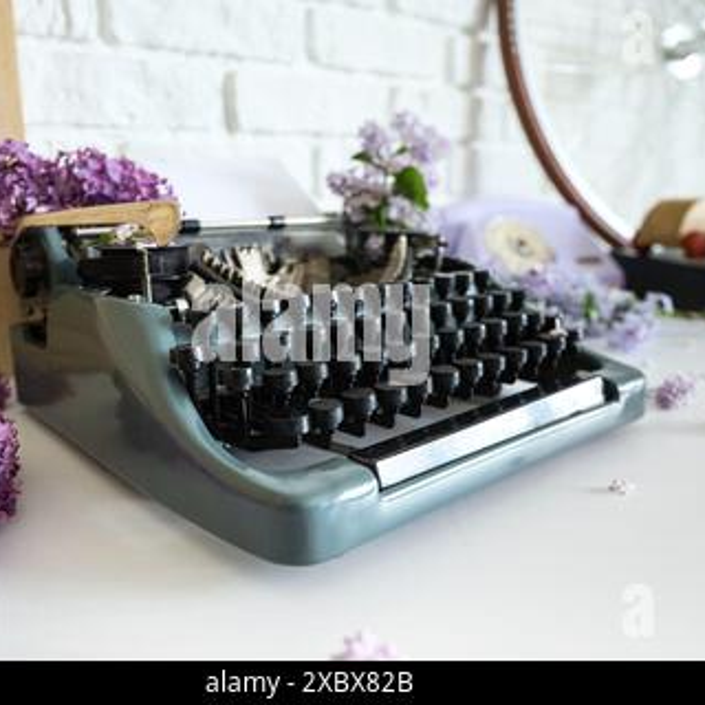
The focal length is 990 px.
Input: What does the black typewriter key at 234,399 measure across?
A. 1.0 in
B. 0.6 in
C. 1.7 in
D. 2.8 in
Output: B. 0.6 in
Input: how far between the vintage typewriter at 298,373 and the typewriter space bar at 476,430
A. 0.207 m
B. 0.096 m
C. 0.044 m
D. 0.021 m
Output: B. 0.096 m
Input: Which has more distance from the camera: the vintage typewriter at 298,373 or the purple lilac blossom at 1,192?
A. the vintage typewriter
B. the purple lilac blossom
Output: B. the purple lilac blossom
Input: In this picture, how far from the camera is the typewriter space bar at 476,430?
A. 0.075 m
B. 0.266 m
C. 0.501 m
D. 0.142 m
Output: C. 0.501 m
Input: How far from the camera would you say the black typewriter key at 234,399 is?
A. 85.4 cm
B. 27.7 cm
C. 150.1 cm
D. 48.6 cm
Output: D. 48.6 cm
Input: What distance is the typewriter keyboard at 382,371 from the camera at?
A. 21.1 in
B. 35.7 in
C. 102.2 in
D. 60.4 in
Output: A. 21.1 in
